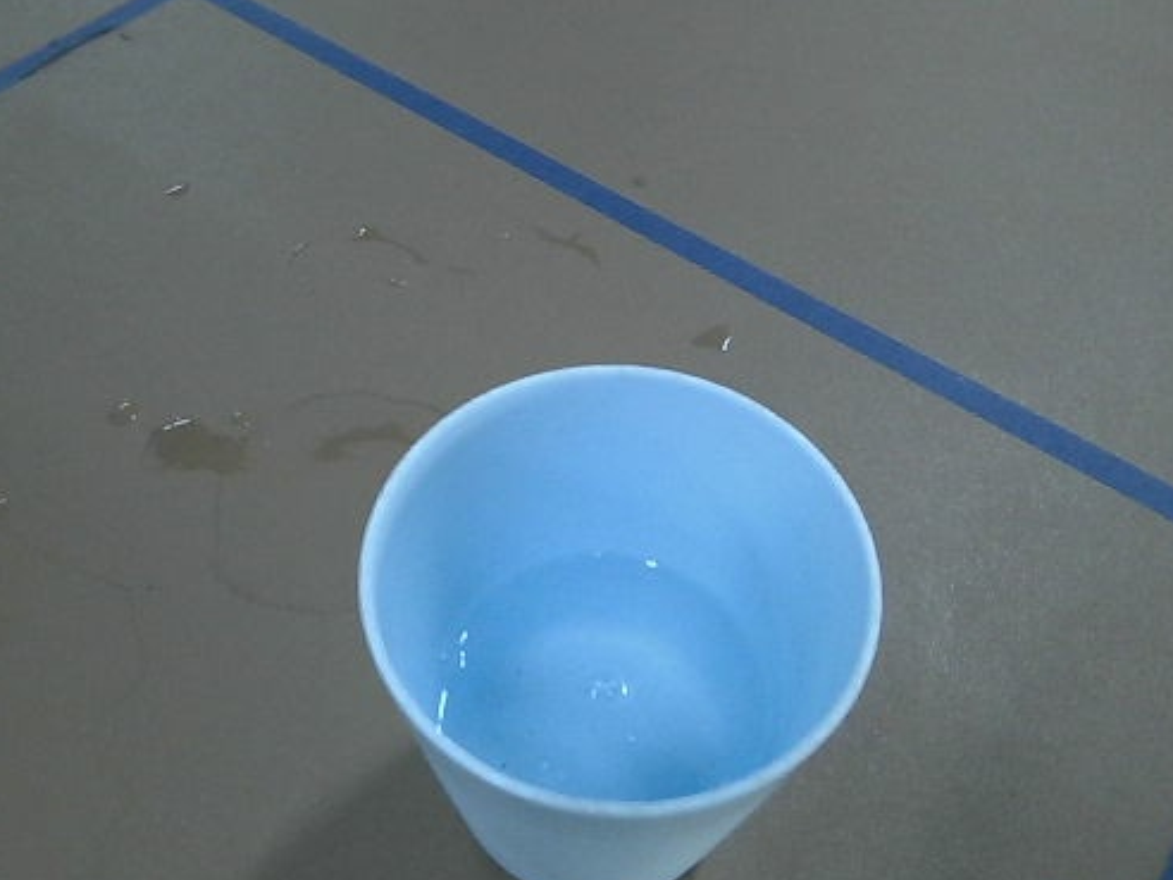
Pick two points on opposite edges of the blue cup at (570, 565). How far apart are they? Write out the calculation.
Real span ~ 7.5 cm
Opposite edges: (434, 426), (780, 781)
Span in pixels = sqrt((780 - 434)**2 + (781 - 426)**2) = 496 px
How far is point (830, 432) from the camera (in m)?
0.284
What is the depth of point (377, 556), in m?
0.169
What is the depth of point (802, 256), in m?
0.320
